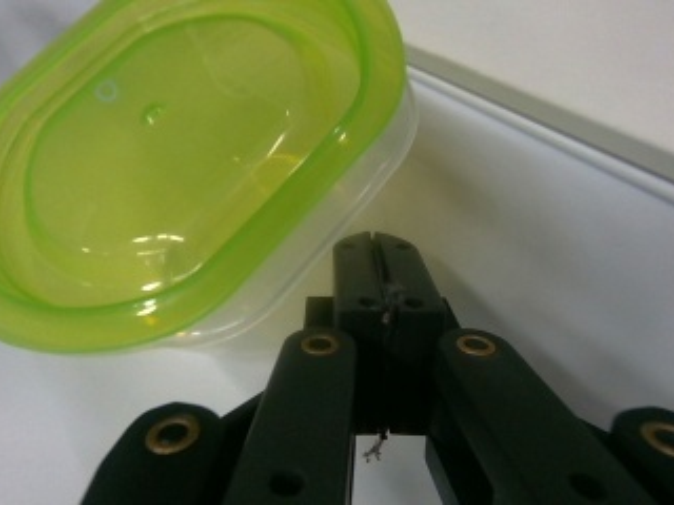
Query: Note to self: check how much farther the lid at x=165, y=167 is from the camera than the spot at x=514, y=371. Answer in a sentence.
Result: Depth difference is 9.9 cm.
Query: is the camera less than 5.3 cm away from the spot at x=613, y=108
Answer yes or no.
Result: No
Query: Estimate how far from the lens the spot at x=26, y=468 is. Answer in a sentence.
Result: Its depth is about 13.0 cm.
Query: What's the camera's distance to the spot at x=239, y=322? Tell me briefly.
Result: Close to 11.8 cm.
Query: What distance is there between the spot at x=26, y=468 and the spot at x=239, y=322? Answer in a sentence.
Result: It's about 8.0 cm.
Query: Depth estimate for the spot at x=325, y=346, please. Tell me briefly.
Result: 7.3 cm or so.
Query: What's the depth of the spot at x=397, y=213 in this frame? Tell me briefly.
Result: Looks like 13.4 cm.
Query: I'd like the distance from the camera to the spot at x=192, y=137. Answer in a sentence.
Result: The depth is 16.7 cm.
